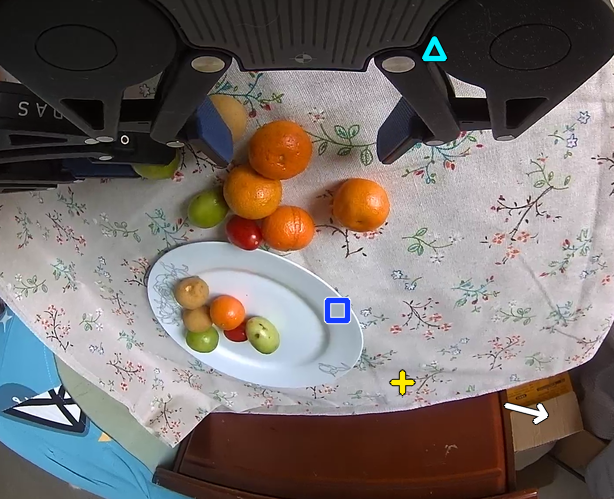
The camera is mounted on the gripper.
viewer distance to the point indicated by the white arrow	341 mm.
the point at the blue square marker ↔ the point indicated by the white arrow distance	404 mm.
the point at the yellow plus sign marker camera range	327 mm.
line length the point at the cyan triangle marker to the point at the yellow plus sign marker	342 mm.
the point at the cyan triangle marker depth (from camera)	51 mm.
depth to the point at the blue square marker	250 mm.
